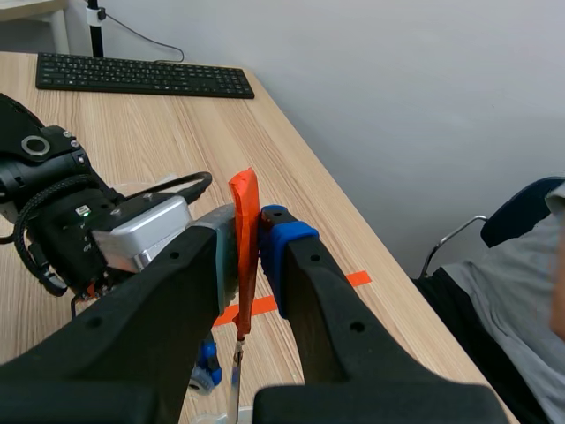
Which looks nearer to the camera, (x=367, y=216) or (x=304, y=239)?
(x=304, y=239)

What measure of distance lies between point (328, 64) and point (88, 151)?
56.3 cm

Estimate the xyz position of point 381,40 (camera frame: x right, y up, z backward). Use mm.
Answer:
(208, 376, -759)

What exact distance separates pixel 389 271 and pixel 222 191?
0.283 meters

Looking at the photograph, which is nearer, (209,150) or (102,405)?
(102,405)

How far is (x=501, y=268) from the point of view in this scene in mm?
677

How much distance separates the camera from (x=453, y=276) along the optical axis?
733 millimetres

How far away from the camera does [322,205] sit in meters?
0.585

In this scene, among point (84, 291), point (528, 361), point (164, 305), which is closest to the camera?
point (164, 305)

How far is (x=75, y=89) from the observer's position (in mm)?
632

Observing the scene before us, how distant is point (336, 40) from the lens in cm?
78.7

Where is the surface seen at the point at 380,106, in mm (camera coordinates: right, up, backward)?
(228, 254, -846)

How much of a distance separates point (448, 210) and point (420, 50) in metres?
0.437

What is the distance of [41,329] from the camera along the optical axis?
0.339 meters

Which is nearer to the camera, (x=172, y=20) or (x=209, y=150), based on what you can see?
(x=209, y=150)

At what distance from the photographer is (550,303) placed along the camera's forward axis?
0.574 metres

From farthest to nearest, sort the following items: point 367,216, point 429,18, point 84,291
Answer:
point 367,216, point 429,18, point 84,291

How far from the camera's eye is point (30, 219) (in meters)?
0.248

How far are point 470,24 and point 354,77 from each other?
0.843 ft

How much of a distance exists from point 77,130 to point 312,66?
538 mm

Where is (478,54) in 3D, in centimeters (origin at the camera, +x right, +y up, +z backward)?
(40.1, 32.8, -71.9)

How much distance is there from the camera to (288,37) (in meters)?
0.814

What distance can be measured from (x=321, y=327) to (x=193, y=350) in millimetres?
44
